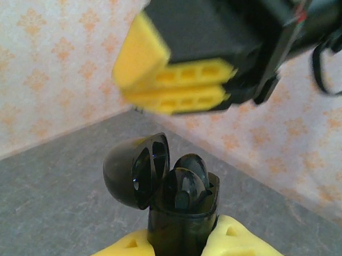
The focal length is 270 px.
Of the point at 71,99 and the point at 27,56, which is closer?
the point at 27,56

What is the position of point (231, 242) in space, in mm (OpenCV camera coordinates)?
(16, 30, 72)

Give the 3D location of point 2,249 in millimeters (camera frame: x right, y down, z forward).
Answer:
(-275, 199, 439)

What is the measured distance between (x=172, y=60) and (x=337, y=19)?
0.105 meters

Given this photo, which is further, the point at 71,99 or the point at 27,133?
the point at 71,99

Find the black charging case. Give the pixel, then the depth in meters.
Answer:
(184, 217), 0.073 meters

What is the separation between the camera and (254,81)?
6.61 inches

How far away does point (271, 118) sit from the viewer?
70.4 cm

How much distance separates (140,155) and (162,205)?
16 mm

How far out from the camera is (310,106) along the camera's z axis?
639mm

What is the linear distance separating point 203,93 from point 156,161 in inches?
3.30

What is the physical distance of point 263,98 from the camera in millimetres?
199

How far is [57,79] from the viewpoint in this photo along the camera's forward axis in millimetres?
660

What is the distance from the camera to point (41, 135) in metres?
0.691

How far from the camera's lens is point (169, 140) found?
2.633ft

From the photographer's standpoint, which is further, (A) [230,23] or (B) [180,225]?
(A) [230,23]

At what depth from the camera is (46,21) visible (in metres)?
0.576

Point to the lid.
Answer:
(129, 173)
